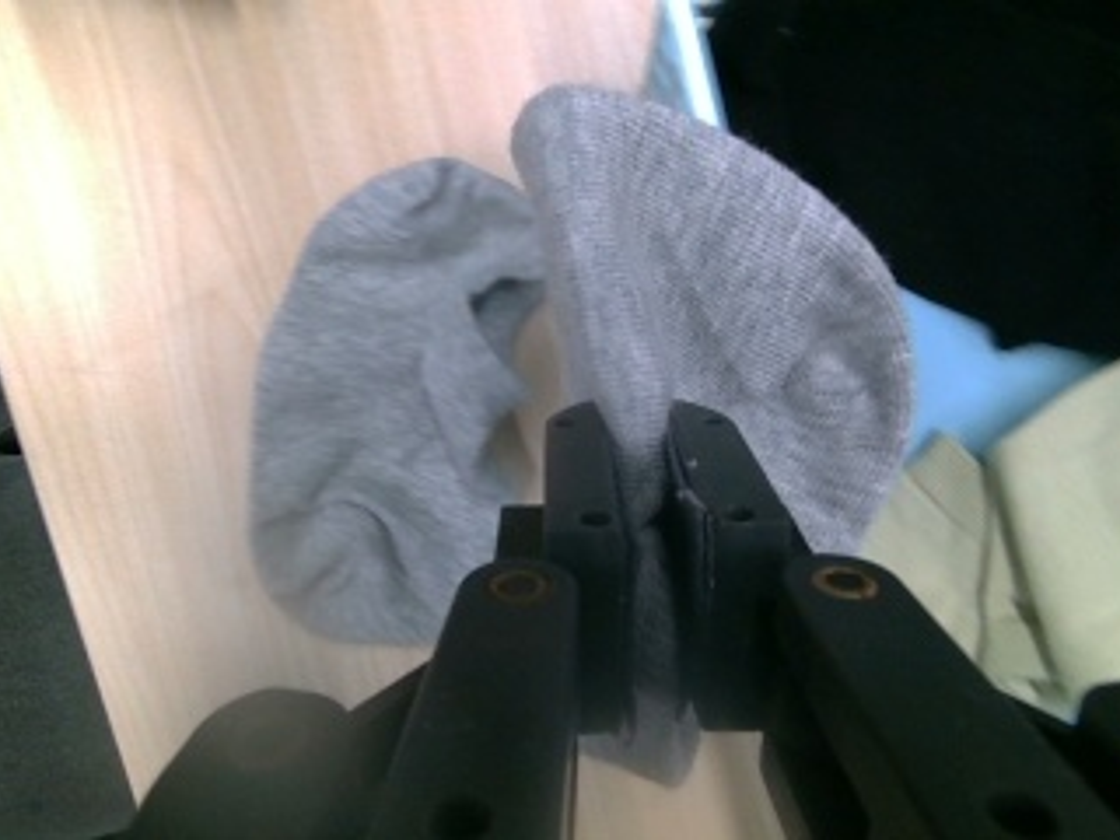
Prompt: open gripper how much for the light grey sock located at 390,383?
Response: ~7.0 cm.

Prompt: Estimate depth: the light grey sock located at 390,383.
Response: ~22.0 cm.

